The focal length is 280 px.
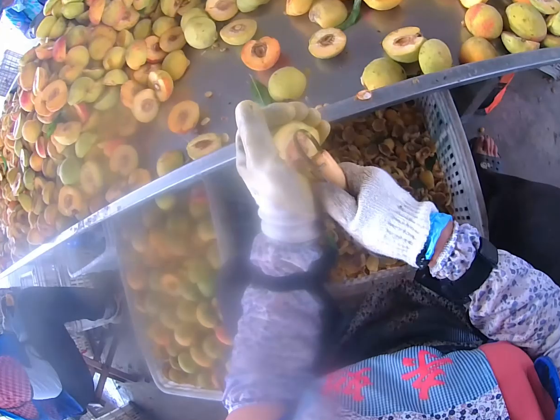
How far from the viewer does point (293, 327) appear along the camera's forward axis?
0.905 feet

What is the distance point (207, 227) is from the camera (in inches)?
22.11

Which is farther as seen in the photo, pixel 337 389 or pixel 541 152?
pixel 541 152

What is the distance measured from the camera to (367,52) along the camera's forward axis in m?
0.347

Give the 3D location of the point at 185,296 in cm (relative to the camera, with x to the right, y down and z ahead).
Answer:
(-21.3, 19.3, 58.6)

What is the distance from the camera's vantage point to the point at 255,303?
0.905ft

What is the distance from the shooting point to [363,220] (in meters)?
0.242

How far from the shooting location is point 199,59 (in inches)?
16.79

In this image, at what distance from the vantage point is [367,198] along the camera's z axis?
0.244 meters

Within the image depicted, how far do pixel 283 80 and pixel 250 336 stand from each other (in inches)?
12.29

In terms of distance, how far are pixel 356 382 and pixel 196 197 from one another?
46.4 cm

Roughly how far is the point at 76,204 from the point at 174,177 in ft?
0.887

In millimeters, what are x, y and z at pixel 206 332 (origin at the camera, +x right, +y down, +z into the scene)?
(-167, 272, 576)

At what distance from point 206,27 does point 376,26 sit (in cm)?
26.9

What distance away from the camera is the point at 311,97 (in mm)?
355

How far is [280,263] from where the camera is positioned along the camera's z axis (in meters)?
0.258

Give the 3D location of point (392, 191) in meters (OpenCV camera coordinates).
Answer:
(0.103, -0.017, 0.245)

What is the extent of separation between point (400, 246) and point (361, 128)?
1.507ft

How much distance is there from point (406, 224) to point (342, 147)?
435mm
